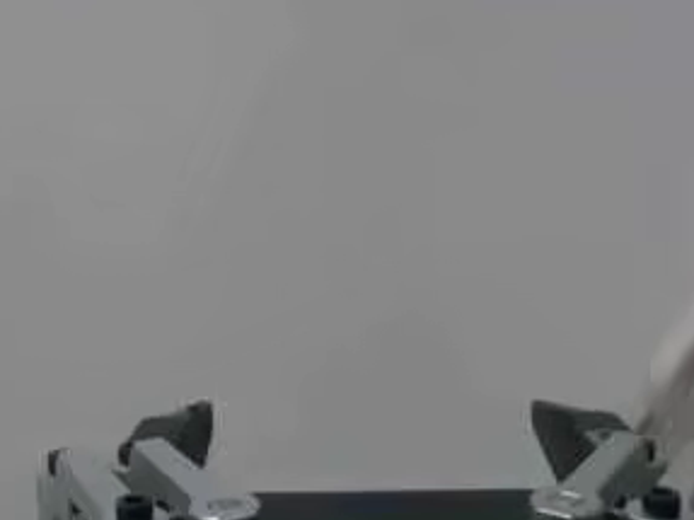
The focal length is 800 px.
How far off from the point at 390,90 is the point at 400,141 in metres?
0.04

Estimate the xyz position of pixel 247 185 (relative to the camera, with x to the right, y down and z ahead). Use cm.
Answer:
(-7.6, -5.7, 60.4)

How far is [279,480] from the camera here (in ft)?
1.99

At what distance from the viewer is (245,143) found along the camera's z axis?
604mm

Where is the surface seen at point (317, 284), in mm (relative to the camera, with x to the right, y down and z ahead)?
(-22, 18, 602)

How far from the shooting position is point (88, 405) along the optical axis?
61.5cm

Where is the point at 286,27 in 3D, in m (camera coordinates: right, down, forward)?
(-0.046, -0.177, 0.601)

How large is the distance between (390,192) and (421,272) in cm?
6.4

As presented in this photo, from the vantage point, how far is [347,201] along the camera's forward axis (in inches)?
23.59

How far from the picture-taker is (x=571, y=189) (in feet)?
1.93

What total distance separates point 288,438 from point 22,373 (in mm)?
214

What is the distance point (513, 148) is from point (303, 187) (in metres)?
0.16

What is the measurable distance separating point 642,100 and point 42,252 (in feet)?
1.54

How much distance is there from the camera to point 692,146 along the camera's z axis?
1.913 feet

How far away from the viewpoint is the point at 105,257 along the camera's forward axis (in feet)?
2.01

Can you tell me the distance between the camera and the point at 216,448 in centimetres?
60.9

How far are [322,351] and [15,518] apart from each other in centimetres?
27.5

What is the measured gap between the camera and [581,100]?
587mm
